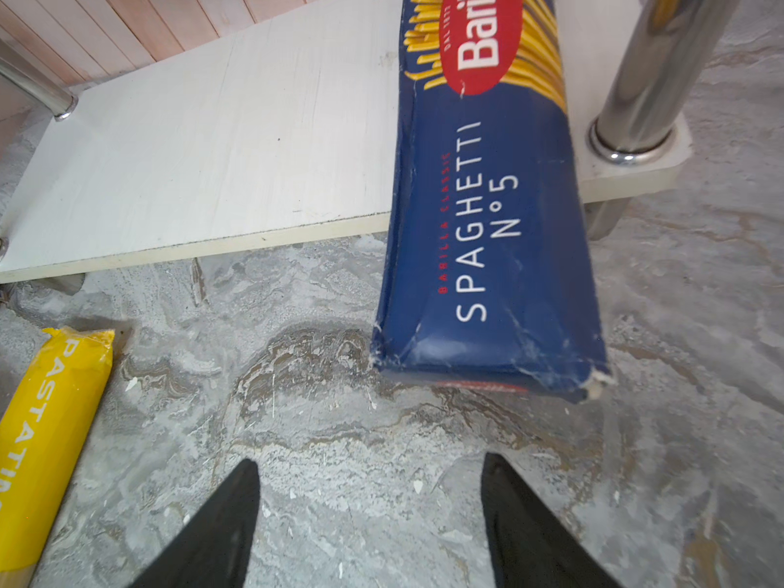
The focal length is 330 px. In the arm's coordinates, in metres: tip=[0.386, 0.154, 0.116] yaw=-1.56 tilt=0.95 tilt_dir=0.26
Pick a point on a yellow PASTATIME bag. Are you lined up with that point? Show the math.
Yellow PASTATIME bag: at (0, 529)
Spot straight below the gripper: (421, 463)
Offset right in the picture: about -0.281 m
Offset up in the picture: about -0.038 m
Picture right, in the arm's axes = (cos(yaw), sin(yaw)) = (cos(-1.56), sin(-1.56)) = (0.011, -1.000)
Picture up, in the arm's axes = (-sin(yaw), cos(yaw)) = (1.000, 0.011)
Move = offset right * picture right + offset up * picture up = -0.281 * (0.011, -1.000) + (-0.038) * (1.000, 0.011) = (-0.041, 0.281) m
Target = tip + move = (0.386, 0.154) + (-0.041, 0.281) = (0.345, 0.435) m
Distance to move = sqrt((-0.041)^2 + 0.281^2) = 0.284 m
Lined up (within 0.02 m)? 0.284 >= 0.02, so no
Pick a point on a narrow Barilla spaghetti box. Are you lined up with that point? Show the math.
Narrow Barilla spaghetti box: at (490, 311)
Spot straight below the gripper: (421, 463)
Offset right in the picture: about 0.042 m
Offset up in the picture: about 0.040 m
Picture right, in the arm's axes = (cos(yaw), sin(yaw)) = (cos(-1.56), sin(-1.56)) = (0.011, -1.000)
Picture up, in the arm's axes = (-sin(yaw), cos(yaw)) = (1.000, 0.011)
Move = offset right * picture right + offset up * picture up = 0.042 * (0.011, -1.000) + 0.040 * (1.000, 0.011) = (0.040, -0.042) m
Target = tip + move = (0.386, 0.154) + (0.040, -0.042) = (0.426, 0.112) m
Distance to move = sqrt(0.040^2 + (-0.042)^2) = 0.058 m
Lined up (within 0.02 m)? 0.058 >= 0.02, so no
